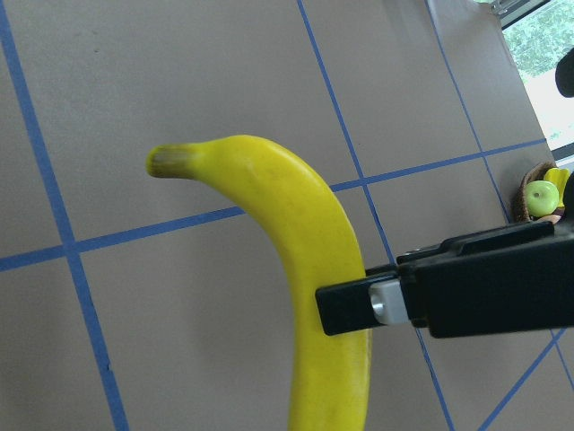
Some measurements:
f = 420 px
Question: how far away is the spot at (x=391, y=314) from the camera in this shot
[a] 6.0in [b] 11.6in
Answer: [a] 6.0in

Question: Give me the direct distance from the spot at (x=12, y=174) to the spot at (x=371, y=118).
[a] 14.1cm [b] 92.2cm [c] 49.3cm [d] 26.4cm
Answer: [c] 49.3cm

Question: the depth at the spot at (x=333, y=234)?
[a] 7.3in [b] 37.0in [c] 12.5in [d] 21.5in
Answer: [a] 7.3in

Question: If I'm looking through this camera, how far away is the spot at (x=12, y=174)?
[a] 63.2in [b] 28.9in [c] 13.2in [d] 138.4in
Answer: [c] 13.2in

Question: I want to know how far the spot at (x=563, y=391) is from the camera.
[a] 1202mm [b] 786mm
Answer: [b] 786mm

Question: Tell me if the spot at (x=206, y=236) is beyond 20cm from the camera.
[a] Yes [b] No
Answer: [a] Yes

